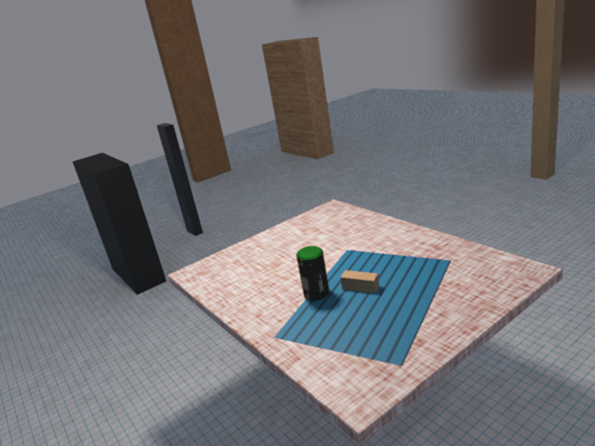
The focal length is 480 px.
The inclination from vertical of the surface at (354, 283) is 1°.
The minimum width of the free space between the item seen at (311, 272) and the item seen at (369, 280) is 3.2 cm.
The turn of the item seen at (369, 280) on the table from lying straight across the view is 26°.
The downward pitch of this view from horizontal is 24°.
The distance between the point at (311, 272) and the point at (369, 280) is 14.1 cm.
